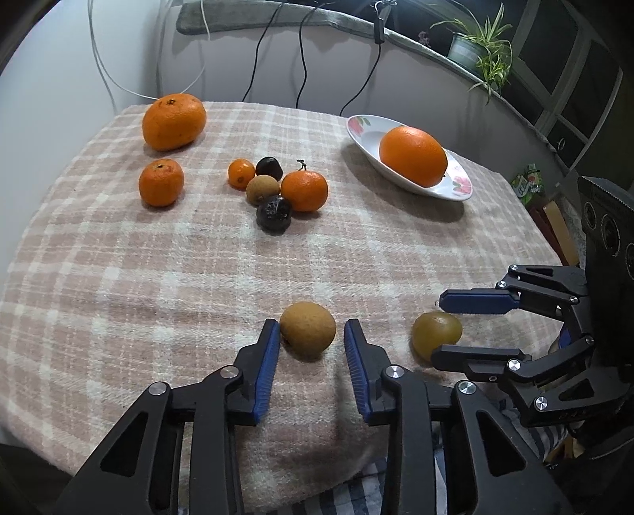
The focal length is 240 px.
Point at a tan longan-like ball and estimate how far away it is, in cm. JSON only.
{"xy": [262, 190], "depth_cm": 17.6}
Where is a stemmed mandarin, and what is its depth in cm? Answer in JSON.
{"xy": [304, 190], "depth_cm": 17.1}
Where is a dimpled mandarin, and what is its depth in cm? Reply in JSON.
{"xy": [161, 182], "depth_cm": 14.7}
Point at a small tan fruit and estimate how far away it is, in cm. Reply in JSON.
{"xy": [308, 326], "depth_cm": 11.3}
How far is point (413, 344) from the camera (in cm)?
14.3
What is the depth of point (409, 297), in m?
0.168
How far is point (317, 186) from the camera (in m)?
0.175
